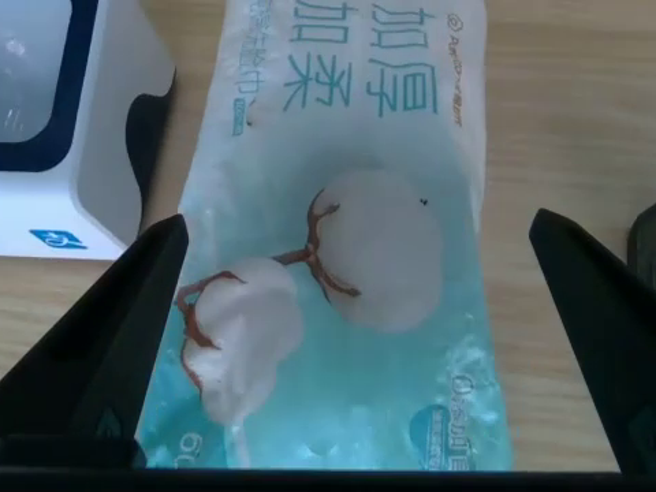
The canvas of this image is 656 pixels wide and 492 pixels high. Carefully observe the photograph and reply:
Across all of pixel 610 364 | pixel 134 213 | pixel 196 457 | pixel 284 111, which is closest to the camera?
pixel 610 364

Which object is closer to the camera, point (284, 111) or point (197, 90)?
point (284, 111)

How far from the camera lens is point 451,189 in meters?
0.137

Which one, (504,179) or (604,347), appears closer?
(604,347)

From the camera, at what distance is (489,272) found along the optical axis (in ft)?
0.685

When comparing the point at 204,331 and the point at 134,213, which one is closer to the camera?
the point at 204,331

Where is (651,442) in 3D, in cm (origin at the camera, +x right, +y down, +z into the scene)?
(5.9, 3.6, 8.2)

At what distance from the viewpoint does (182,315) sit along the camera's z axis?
0.439ft

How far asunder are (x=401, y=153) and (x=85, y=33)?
0.431 feet

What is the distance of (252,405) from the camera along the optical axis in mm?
118

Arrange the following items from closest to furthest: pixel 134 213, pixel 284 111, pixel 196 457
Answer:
1. pixel 196 457
2. pixel 284 111
3. pixel 134 213

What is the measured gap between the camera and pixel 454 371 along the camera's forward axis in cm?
12.1

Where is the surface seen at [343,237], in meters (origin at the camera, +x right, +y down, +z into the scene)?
(0.004, -0.003, 0.131)

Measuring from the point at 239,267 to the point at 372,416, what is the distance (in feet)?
0.183

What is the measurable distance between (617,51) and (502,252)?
13.8cm

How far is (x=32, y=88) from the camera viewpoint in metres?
0.171

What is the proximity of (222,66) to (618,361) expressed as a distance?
154 millimetres

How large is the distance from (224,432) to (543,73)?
9.35 inches

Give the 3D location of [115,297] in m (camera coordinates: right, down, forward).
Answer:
(-0.044, 0.011, 0.092)

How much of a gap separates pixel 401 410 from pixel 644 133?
0.681 feet

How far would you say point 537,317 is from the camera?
202 mm

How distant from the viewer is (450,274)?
12.8 cm

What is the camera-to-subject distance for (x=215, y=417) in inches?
4.72
